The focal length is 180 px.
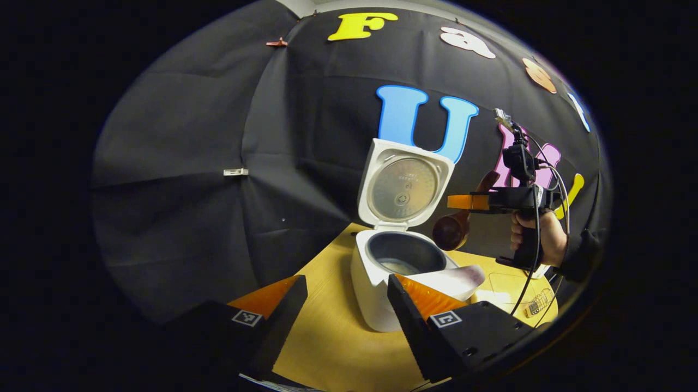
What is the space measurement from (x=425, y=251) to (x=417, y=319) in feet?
1.37

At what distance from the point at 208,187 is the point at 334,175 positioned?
47.4 cm

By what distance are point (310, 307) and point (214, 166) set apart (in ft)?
1.87

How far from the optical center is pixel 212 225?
49.2cm

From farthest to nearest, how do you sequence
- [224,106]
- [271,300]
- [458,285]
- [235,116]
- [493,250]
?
[493,250], [235,116], [224,106], [458,285], [271,300]

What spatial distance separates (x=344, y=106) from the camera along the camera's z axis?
0.52m

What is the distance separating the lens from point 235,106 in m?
0.45

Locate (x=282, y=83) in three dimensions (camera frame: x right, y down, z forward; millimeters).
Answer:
(-266, -542, 514)

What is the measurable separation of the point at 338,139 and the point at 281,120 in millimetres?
254

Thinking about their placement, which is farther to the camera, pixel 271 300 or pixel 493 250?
pixel 493 250

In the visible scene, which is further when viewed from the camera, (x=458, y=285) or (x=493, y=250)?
(x=493, y=250)

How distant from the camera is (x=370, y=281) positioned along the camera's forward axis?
27.1 cm

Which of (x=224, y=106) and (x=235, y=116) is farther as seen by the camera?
(x=235, y=116)

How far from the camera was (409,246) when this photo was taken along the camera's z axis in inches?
18.71

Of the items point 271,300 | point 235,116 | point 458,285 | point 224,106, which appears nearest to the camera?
point 271,300

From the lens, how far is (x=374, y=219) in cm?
47.4

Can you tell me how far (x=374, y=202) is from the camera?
0.45 metres

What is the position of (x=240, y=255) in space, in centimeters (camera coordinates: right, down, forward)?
(-45.9, 26.4, 60.7)

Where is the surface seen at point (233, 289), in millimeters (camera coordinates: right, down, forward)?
(-529, 462, 575)

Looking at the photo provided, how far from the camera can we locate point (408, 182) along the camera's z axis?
0.43 meters

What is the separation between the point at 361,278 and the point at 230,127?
0.67 m

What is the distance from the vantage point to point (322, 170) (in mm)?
661

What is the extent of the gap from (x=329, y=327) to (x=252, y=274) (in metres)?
0.56
